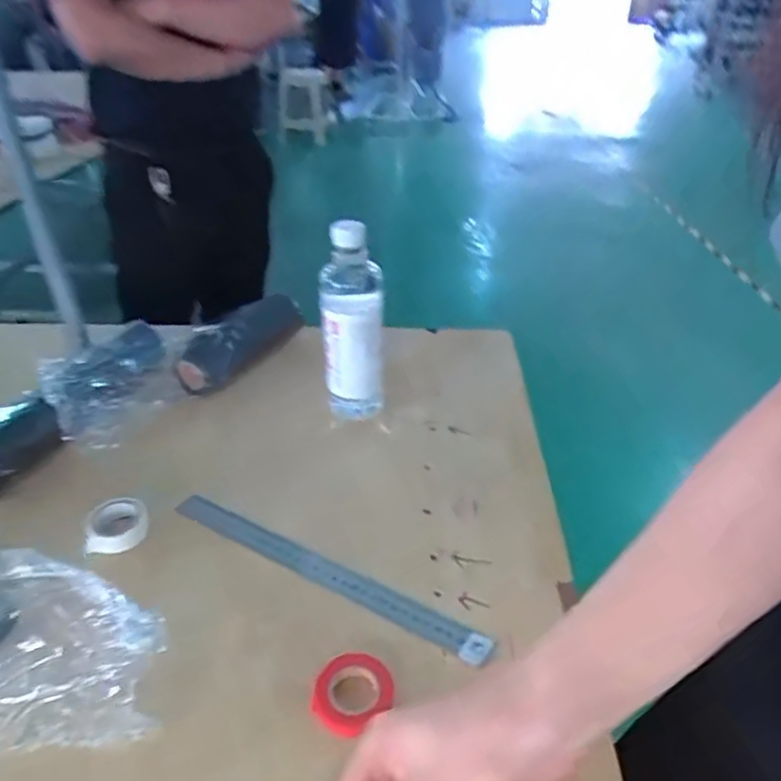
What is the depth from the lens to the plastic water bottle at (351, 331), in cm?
69.7
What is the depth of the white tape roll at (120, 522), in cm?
58.9
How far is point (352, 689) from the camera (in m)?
0.451
